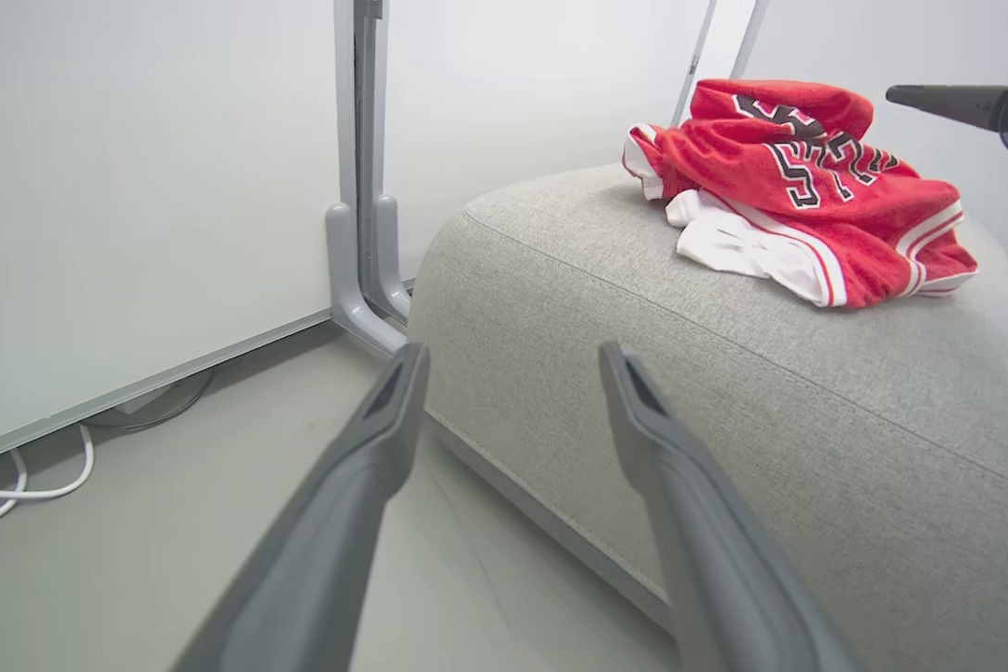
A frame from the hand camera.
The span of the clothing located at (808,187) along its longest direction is 27.5 cm.
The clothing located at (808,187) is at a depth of 34.1 cm.
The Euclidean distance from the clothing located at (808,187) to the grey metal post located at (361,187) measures 55.5 cm.
